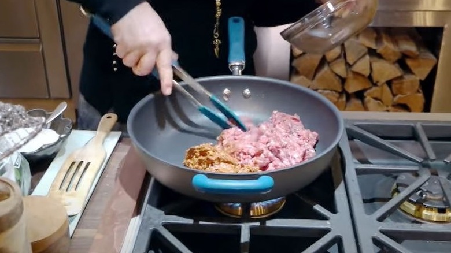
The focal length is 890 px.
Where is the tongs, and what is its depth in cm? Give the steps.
Location: (189, 82)
Edge pixels: (80, 7), (247, 130)
Size in pixels = sqrt((247 - 80)**2 + (130 - 7)**2) = 207 px
True size ~ 32.1 cm
Distance from the camera = focal length * true size / size in pixels = 890 * 32.1 / 207 = 138.0 cm
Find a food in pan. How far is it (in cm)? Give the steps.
Location: (257, 147)
Edge pixels: (184, 162), (317, 135)
Size in pixels = sqrt((317 - 184)**2 + (162 - 135)**2) = 136 px
True size ~ 19.7 cm
Distance from the camera = focal length * true size / size in pixels = 890 * 19.7 / 136 = 128.9 cm
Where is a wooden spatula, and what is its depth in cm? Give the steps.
Location: (82, 168)
Edge pixels: (63, 204), (112, 113)
Size in pixels = sqrt((112 - 63)**2 + (204 - 113)**2) = 103 px
True size ~ 14.9 cm
Distance from the camera = focal length * true size / size in pixels = 890 * 14.9 / 103 = 128.7 cm
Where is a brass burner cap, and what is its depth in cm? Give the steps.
Location: (253, 209)
Edge pixels: (218, 210), (283, 206)
Size in pixels = sqrt((283 - 218)**2 + (210 - 206)**2) = 65 px
True size ~ 8.9 cm
Distance from the camera = focal length * true size / size in pixels = 890 * 8.9 / 65 = 121.9 cm
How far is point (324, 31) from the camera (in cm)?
150.1
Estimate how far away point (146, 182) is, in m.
1.288
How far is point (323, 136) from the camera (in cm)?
136.6
